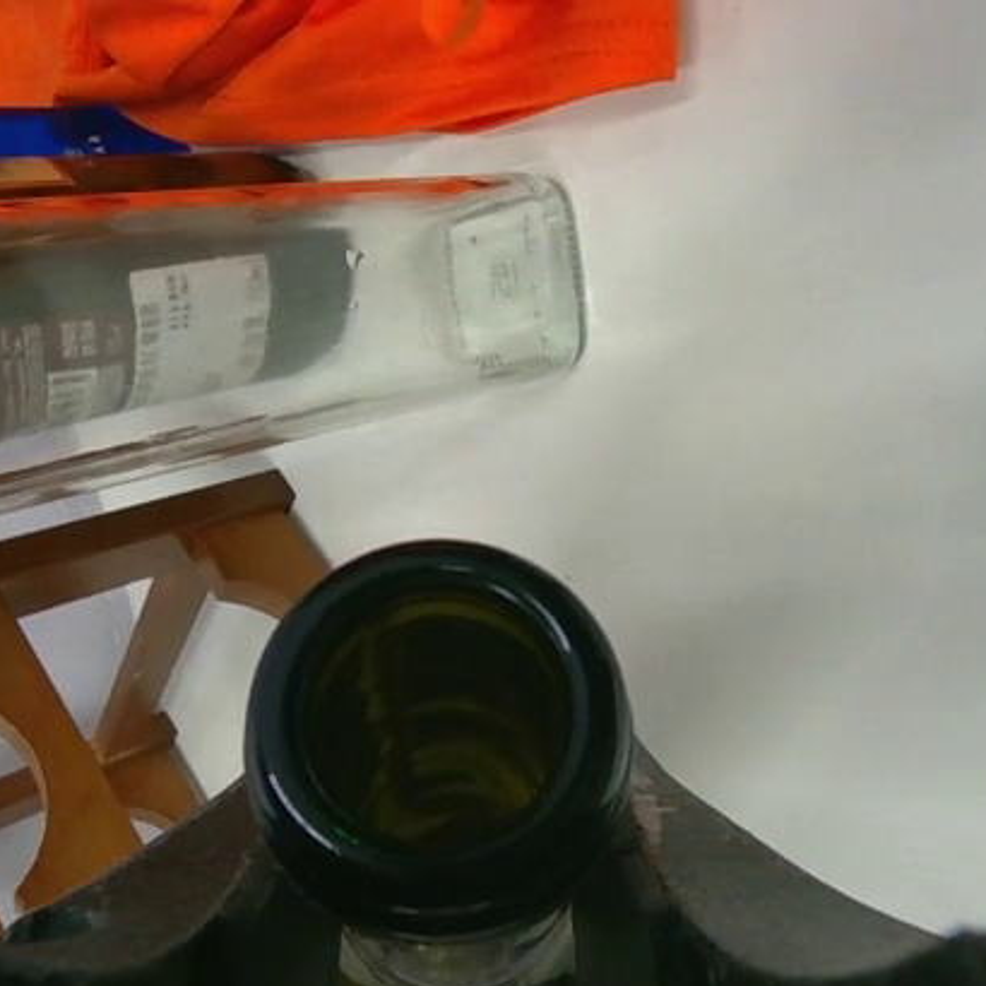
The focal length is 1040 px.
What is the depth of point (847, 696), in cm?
25.6
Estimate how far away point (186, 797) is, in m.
0.540
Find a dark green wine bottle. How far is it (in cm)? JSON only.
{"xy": [441, 722], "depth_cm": 12.8}
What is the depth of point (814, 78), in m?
0.217
